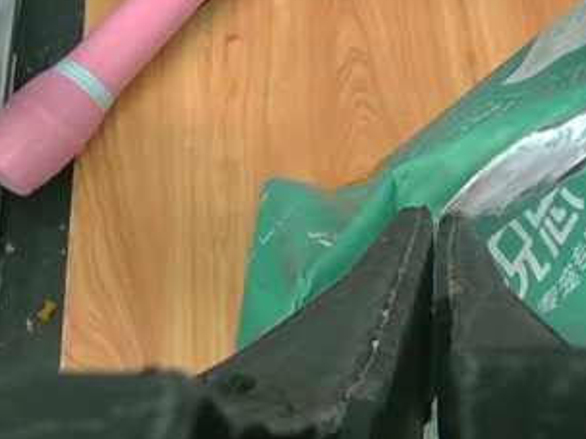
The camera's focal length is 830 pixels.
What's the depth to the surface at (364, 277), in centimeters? 11.2
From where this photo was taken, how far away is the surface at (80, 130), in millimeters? 480
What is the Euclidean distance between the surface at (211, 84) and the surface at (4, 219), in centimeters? 13.8
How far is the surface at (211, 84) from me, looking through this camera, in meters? 0.530
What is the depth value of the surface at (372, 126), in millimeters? 533
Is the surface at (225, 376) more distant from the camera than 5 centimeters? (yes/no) yes
